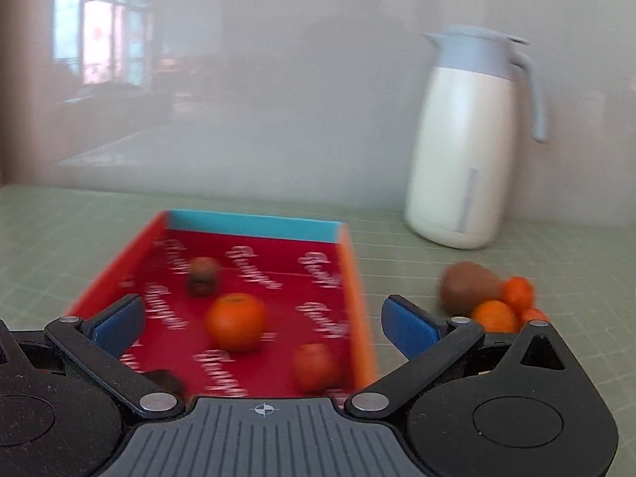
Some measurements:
If you numbered the jug and the orange @ x=236, y=318 from right to left, which would get number 1: the orange @ x=236, y=318 or the jug? Answer: The jug.
If the camera's view of one object were obstructed by the other after lining them up, which would be doing the obstructing, the orange @ x=236, y=318 or the jug? Answer: The orange.
If the image were wrongly displayed as its mirror image, which way would one look from the orange @ x=236, y=318 to find the jug, right or left? Answer: Left.
If a robot cleared objects in order of distance from the camera, nearest first, would the orange @ x=236, y=318 be cleared before the jug? Answer: Yes.
